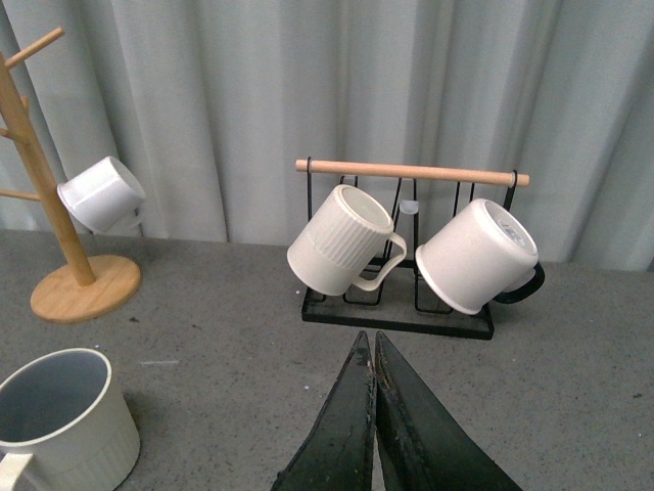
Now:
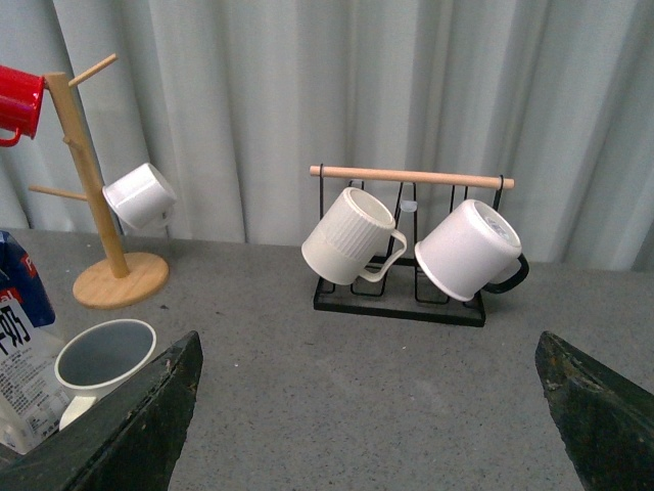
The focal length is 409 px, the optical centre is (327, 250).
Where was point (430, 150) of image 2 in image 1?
[431, 142]
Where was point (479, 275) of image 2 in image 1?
[489, 287]
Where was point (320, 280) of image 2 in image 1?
[309, 289]
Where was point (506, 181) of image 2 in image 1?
[520, 177]
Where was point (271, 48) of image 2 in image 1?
[249, 22]
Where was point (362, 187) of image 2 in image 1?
[355, 183]
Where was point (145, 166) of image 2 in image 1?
[107, 160]
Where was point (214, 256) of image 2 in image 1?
[192, 258]
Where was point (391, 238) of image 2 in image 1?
[389, 242]
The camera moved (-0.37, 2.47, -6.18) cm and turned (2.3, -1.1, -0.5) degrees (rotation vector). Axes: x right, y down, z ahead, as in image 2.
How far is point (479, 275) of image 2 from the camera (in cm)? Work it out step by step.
Same point in image 1: (489, 287)
Lens distortion: small
With the camera's turn undone = (489, 287) rotated by (-2.3, 1.1, 0.5) degrees = (499, 305)
Disparity in y = 305 - 275 = 30 px
Pixels from centre = 305 - 250 = 55 px
Depth = (focal length * move down - pixels from centre * move ahead) / disparity = (409 * 2.47 - 55 * (-6.18)) / 30 = (1010.23 - (-339.9)) / 30 = 1350.13 / 30 = 45.0 cm
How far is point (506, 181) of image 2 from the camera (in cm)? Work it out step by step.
Same point in image 1: (520, 177)
Lens distortion: small
With the camera's turn undone = (520, 177) rotated by (-2.3, 1.1, 0.5) degrees = (529, 195)
Disparity in x = 529 - 506 = 23 px
Pixels from centre = 529 - 327 = 202 px
Depth = (focal length * move right - pixels from centre * move ahead) / disparity = (409 * (-0.37) - 202 * (-6.18)) / 23 = (-151.33 - (-1248.36)) / 23 = 1097.03 / 23 = 47.7 cm
